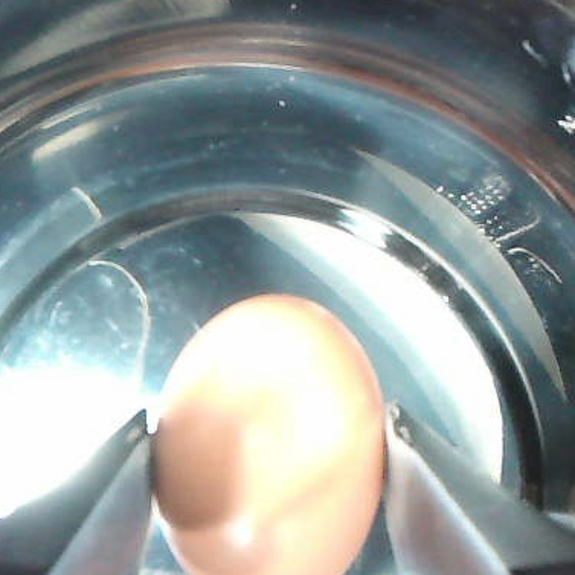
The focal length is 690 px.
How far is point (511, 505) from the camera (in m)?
0.094
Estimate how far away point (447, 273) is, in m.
0.179
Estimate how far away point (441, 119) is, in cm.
15.0
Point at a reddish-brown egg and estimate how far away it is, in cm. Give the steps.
Position in the image: (266, 404)
Edges: (154, 456), (384, 449)
Size in pixels = sqrt((384 - 154)^2 + (456 - 449)^2) = 230 px
Actual size ≈ 3.9 cm
Distance = focal length * actual size / size in pixels = 690 * 3.9 / 230 = 11.7 cm
